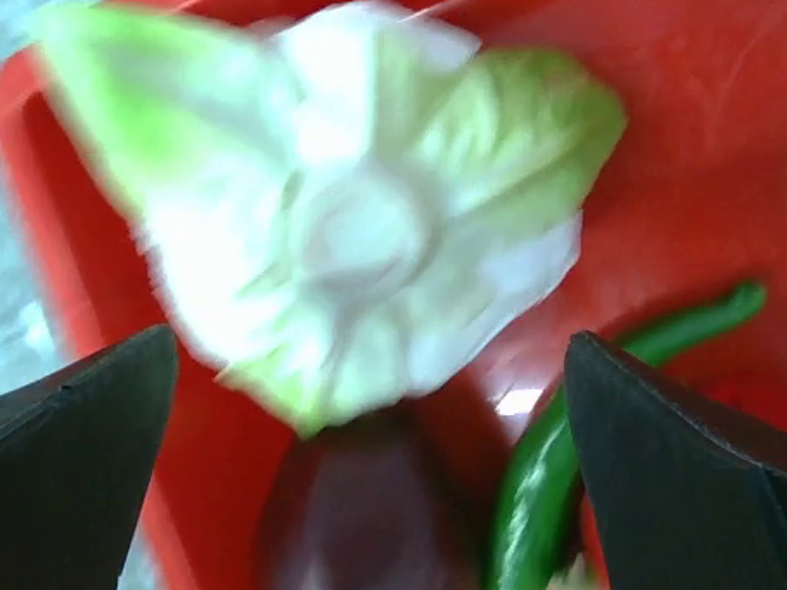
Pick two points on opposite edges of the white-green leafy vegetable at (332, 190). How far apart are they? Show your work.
Real span ≈ 11.4 cm
Endpoints: (329, 10), (336, 421)
Span in pixels = √((336 − 329)² + (421 − 10)²) = 411 px
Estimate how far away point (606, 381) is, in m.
0.120
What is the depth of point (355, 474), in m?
0.210
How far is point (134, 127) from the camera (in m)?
0.166
